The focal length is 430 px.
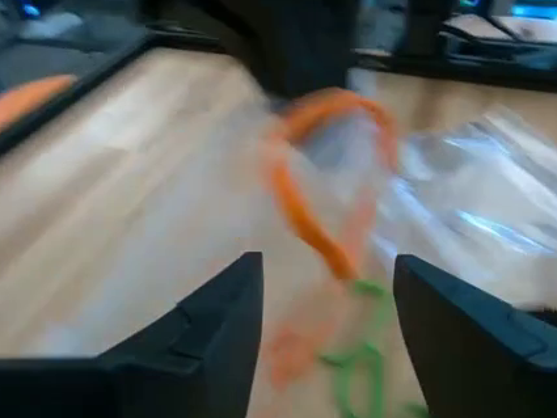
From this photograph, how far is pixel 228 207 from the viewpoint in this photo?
1.160ft

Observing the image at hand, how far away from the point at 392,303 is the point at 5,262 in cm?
29.6

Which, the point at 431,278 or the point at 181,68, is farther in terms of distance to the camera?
the point at 181,68

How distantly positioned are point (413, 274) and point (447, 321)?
0.02m

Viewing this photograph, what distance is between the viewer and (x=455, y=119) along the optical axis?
1.319ft

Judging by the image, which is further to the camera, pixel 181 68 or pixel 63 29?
pixel 63 29

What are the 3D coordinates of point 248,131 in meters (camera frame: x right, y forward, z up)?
(-0.030, 0.430, 0.078)

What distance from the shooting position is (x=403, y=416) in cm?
22.1

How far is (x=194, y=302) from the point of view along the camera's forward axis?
0.08 m

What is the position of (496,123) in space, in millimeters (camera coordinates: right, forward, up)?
(206, 390, 80)

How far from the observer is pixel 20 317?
0.30 meters

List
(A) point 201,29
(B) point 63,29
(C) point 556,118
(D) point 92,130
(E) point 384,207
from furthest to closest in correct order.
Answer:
(B) point 63,29 > (D) point 92,130 > (C) point 556,118 > (E) point 384,207 > (A) point 201,29

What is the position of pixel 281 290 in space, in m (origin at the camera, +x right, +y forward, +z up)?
(0.002, 0.289, -0.055)

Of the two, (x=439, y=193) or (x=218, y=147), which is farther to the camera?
(x=218, y=147)

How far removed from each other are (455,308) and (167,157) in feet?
1.23

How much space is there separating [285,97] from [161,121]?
35.6 cm

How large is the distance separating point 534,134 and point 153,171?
13.80 inches

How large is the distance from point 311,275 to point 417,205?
0.343 feet

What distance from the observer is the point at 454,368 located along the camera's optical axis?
75 mm

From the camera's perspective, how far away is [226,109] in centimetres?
46.7

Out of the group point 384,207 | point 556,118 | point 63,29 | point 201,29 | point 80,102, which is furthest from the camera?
point 63,29

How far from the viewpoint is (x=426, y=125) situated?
401mm

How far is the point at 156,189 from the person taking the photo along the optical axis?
1.254ft
